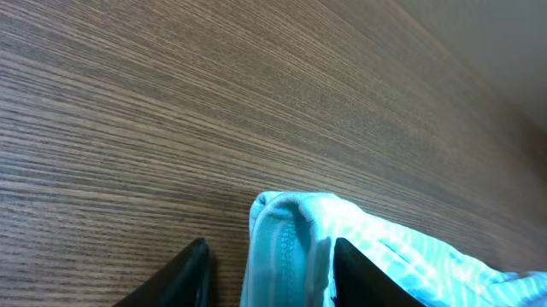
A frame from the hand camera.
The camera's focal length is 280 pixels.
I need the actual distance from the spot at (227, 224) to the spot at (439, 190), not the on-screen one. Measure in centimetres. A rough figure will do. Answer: 20 centimetres
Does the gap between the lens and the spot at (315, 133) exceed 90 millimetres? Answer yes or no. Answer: Yes
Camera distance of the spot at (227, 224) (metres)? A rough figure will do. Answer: 0.12 metres
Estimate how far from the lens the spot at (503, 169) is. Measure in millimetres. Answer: 343 millimetres
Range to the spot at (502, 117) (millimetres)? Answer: 411 millimetres
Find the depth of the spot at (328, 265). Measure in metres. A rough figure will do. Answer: 0.10 metres
